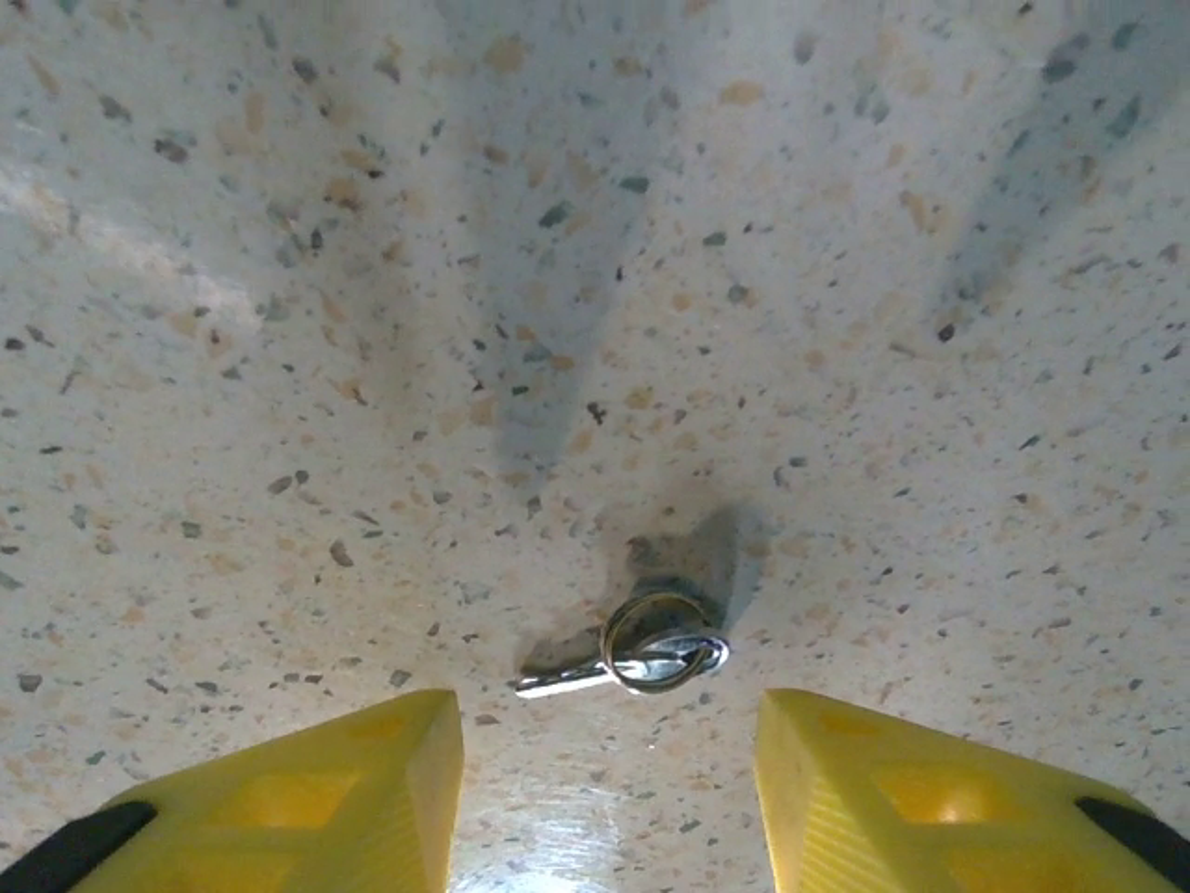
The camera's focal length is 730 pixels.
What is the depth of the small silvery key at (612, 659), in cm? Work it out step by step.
Physical span ≈ 3.0 cm
Opposite edges: (526, 699), (716, 612)
Span in pixels = √((716 - 526)² + (699 - 612)²) = 209 px
Distance from the camera = focal length · physical span / span in pixels = 730 · 3.0 / 209 = 10.5 cm
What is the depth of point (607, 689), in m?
0.108
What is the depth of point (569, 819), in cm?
12.4
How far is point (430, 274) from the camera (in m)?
0.072
